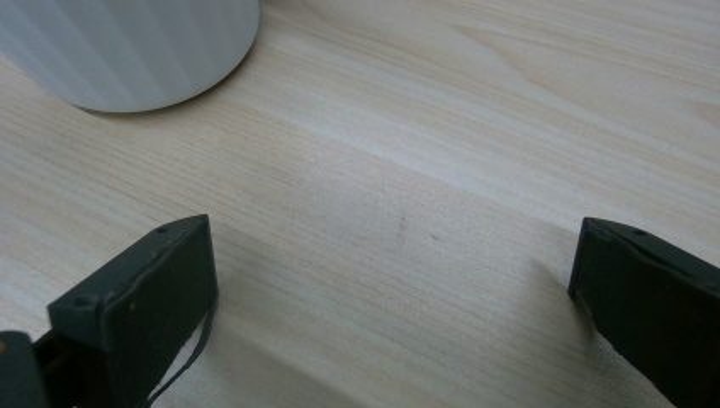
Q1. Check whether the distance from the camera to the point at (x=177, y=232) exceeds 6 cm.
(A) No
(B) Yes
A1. B

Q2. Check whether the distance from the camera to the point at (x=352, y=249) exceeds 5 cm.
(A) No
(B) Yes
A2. B

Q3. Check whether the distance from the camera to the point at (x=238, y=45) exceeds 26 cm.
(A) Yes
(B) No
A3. B

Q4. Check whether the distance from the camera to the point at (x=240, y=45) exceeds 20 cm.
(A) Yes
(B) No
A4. B

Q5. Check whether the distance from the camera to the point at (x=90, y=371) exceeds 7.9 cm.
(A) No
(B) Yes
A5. A

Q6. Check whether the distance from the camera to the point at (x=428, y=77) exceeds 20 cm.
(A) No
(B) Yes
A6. A

